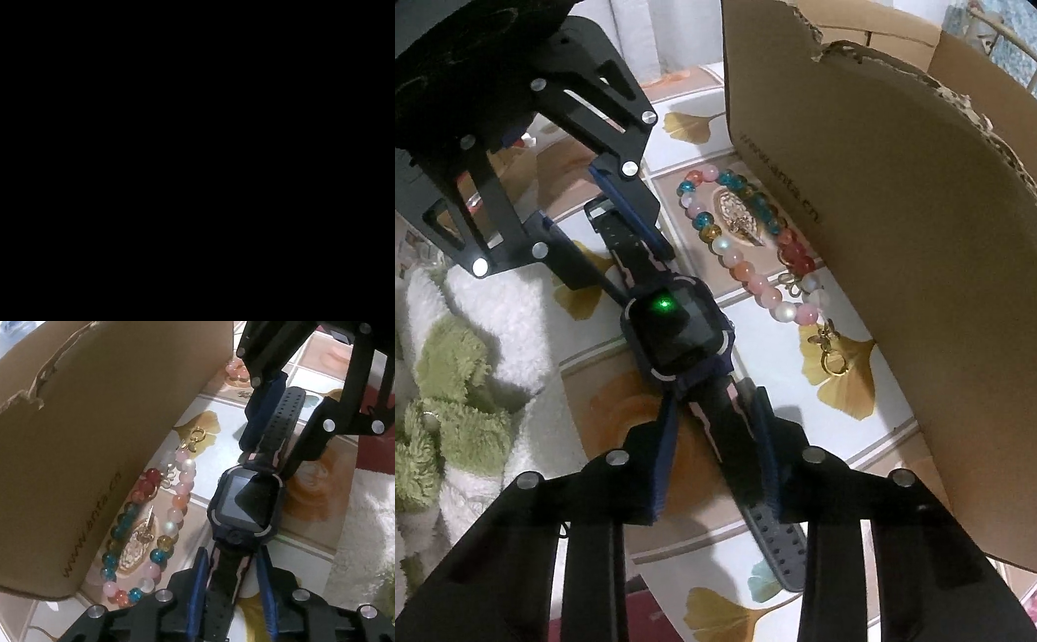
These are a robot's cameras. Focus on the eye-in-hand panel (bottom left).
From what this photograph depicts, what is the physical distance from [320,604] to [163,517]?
0.107 meters

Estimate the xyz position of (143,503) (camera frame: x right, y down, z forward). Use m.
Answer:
(-0.037, 0.014, 0.152)

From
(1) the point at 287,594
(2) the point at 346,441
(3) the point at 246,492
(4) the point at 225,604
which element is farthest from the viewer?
(2) the point at 346,441

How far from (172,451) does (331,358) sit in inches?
8.58

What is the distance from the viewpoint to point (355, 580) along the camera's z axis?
0.330ft

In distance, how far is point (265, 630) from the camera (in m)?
0.099

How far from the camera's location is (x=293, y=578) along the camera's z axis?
83mm

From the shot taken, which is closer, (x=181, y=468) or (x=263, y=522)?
(x=263, y=522)

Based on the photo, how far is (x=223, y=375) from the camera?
0.208 metres

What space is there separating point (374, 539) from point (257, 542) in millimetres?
82

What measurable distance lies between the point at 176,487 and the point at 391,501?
161 mm

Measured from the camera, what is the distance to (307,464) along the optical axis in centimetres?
14.6

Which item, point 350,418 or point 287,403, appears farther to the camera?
point 287,403

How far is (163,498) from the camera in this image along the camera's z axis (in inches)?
5.98

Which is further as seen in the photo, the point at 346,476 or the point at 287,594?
the point at 346,476

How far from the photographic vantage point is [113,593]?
125 mm

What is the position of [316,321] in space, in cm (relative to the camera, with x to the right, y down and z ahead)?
(6.1, -9.3, 9.0)

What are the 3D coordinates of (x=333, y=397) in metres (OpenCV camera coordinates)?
(0.124, -0.082, 0.174)

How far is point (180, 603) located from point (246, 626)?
0.053 metres

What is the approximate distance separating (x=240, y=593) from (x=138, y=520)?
8.0cm

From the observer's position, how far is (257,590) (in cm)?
11.3

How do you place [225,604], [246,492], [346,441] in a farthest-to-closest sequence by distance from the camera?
[346,441], [246,492], [225,604]

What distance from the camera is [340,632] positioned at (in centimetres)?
5.3
